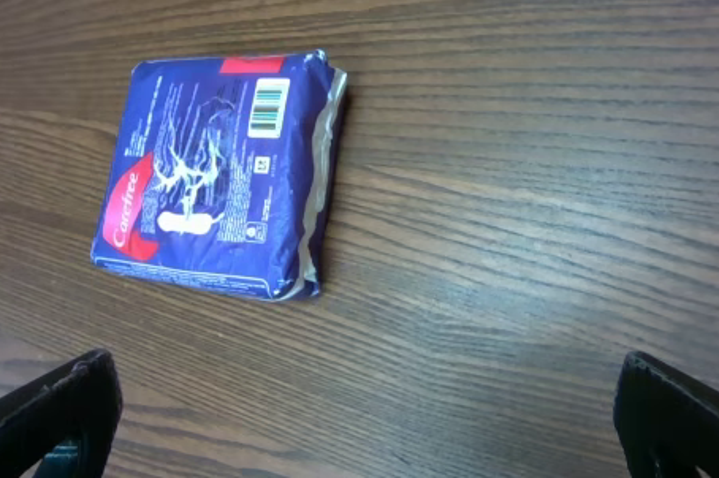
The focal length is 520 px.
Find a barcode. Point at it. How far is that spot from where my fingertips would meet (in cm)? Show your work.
Where the fingertips would meet: at (363, 379), depth ≈ 9.5 cm
Barcode: at (271, 87), depth ≈ 26.7 cm
Forward = object depth − fingertip depth = 26.7 − 9.5 = 17.2 cm
Right of the fingertips ≈ -4.8 cm
Down from the fingertips ≈ -8.8 cm
Total distance = √(forward² + right² + down²) = √(17.2² + (-4.8)² + (-8.8)²) = 19.9 cm
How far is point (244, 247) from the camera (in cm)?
25.3
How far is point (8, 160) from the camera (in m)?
0.40
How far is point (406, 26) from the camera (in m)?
0.32
